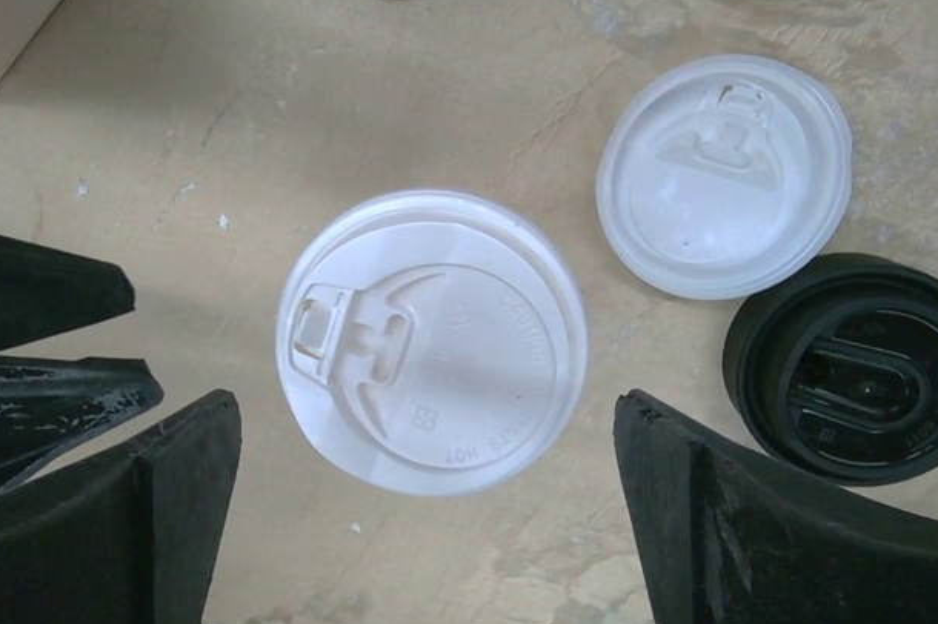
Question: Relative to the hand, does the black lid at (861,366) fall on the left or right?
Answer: right

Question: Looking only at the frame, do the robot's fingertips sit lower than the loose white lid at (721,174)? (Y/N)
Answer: Y

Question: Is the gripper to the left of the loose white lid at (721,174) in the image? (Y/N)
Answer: Y

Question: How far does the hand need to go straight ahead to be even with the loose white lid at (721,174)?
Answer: approximately 13.3 cm

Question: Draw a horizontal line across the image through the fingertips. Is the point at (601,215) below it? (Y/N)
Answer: N

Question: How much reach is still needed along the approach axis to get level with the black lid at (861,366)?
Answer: approximately 6.1 cm

